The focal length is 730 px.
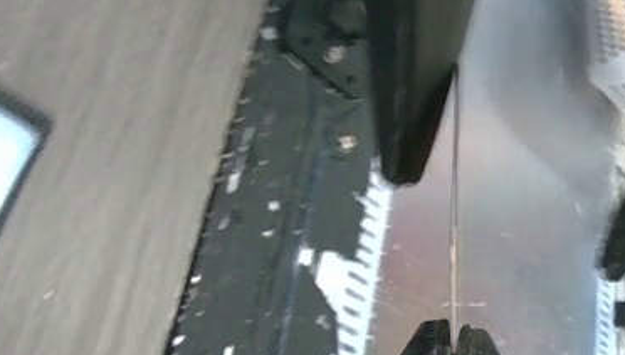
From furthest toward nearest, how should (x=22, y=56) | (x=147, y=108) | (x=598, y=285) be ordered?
(x=598, y=285) → (x=147, y=108) → (x=22, y=56)

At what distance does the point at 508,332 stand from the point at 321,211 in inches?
8.92

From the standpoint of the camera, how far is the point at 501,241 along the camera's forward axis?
1.939 ft

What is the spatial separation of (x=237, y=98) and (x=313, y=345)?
0.468 ft

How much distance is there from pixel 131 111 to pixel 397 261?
200mm

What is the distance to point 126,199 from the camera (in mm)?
353

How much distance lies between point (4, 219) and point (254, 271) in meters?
0.128

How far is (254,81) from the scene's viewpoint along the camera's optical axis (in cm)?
42.6

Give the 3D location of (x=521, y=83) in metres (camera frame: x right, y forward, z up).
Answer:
(0.199, 0.676, 0.090)

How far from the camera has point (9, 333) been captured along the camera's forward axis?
0.999ft

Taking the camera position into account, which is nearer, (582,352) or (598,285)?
(582,352)

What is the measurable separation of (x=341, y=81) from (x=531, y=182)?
0.866 feet

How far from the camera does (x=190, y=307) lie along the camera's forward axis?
1.193 ft

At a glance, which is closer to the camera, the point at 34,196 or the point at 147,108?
the point at 34,196

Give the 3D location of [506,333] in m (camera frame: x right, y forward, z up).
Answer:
(0.157, 0.568, -0.127)

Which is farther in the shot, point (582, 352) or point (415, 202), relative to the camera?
point (582, 352)

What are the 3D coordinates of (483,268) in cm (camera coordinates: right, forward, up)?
(13.5, 55.9, -7.1)

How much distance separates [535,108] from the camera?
0.687 m

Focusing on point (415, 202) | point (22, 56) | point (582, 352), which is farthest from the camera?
point (582, 352)

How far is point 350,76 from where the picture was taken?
475 millimetres

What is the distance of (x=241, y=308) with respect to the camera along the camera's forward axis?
385mm

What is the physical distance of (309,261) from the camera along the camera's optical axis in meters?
0.423

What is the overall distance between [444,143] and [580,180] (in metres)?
0.256
